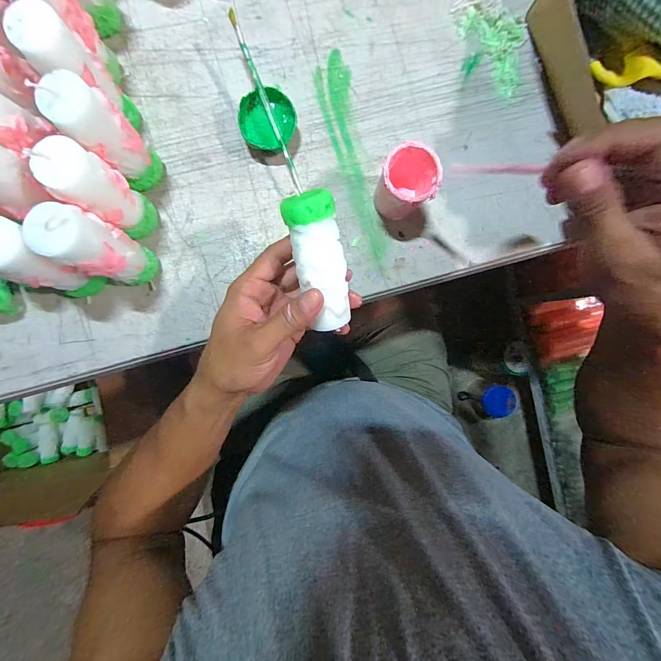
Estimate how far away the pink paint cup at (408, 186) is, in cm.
31.2
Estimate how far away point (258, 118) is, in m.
0.309
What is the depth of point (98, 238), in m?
0.254
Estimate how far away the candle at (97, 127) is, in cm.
27.7
